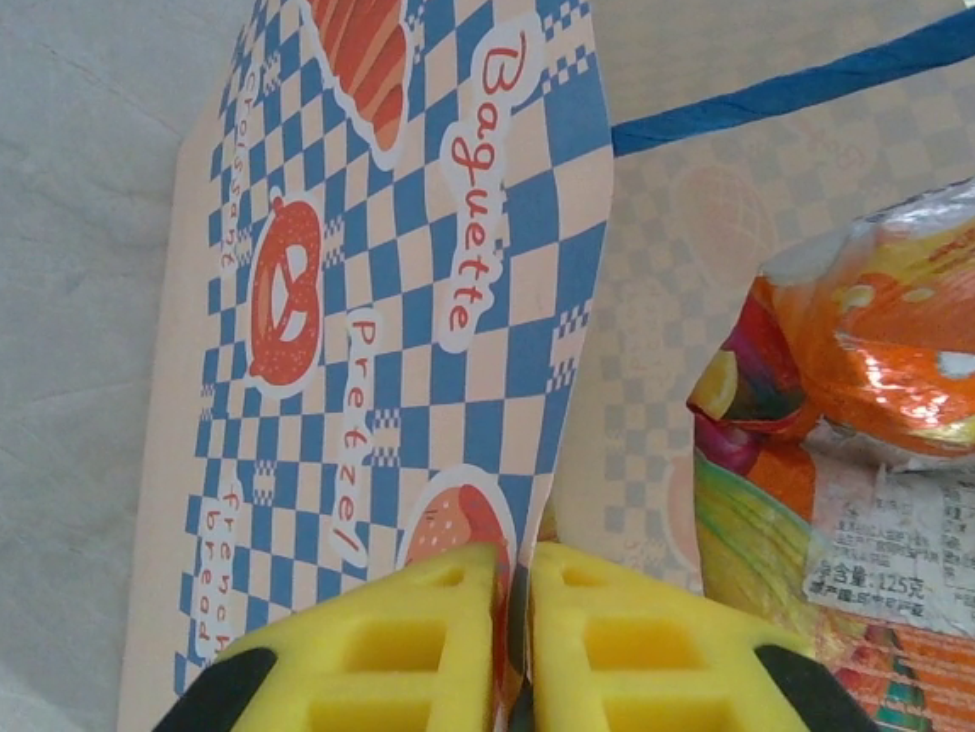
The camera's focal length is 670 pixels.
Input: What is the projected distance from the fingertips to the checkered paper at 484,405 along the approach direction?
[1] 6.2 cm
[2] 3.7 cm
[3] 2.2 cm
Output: 3
